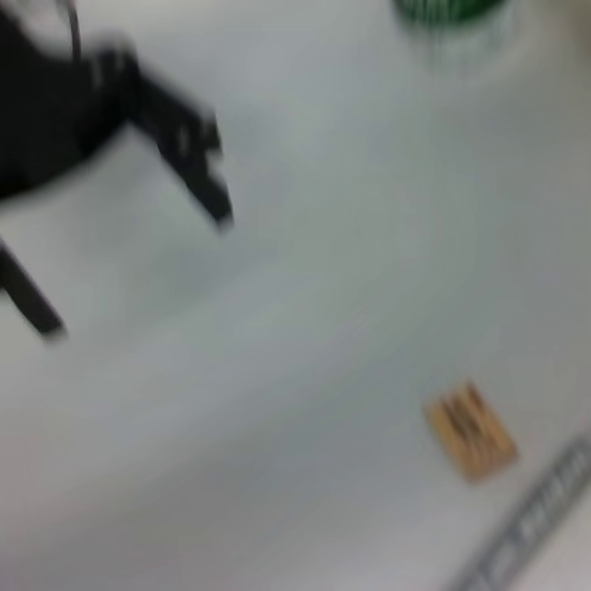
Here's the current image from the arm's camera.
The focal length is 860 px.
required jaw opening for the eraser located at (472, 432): 0.9 inches
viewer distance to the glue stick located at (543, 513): 12.0 inches
